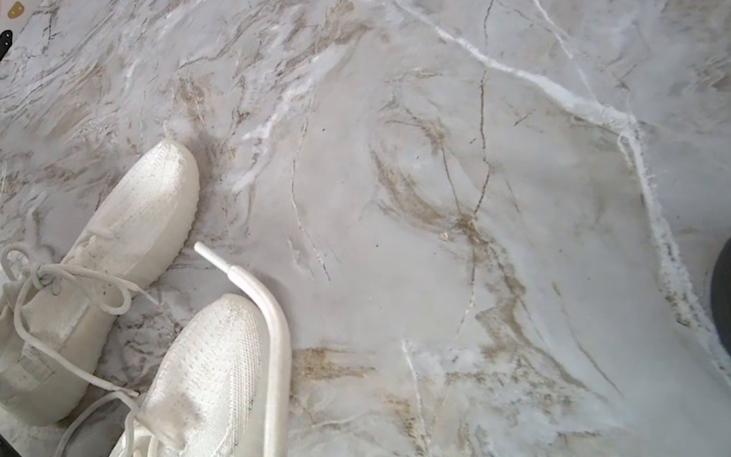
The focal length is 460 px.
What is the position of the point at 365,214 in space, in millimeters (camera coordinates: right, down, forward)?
(-3, -7, 323)

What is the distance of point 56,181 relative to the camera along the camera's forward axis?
429mm

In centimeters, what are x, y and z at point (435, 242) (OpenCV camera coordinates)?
(4.0, 0.9, 30.3)

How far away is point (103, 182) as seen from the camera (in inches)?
16.10

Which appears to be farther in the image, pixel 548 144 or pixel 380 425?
pixel 548 144

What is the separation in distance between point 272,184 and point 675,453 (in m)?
0.277

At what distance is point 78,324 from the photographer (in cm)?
29.6

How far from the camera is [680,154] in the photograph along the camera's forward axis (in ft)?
0.956

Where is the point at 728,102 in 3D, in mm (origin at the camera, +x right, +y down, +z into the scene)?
(188, -59, 298)

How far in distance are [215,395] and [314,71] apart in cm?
25.5

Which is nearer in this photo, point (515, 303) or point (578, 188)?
point (515, 303)

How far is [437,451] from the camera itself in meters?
0.251

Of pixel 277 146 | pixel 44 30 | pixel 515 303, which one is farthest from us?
pixel 44 30

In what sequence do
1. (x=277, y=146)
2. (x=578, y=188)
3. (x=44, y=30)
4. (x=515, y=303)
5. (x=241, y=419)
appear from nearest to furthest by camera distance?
(x=241, y=419) < (x=515, y=303) < (x=578, y=188) < (x=277, y=146) < (x=44, y=30)

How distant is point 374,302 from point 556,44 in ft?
0.642

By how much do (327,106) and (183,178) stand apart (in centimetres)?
12.4

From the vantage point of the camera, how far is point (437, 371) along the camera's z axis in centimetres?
26.9

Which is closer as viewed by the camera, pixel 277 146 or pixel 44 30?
pixel 277 146

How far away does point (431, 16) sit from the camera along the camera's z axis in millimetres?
381

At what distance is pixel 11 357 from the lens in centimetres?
27.6

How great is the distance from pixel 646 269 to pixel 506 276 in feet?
0.211

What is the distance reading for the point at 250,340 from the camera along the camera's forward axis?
27.1 cm

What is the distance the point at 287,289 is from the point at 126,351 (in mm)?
141
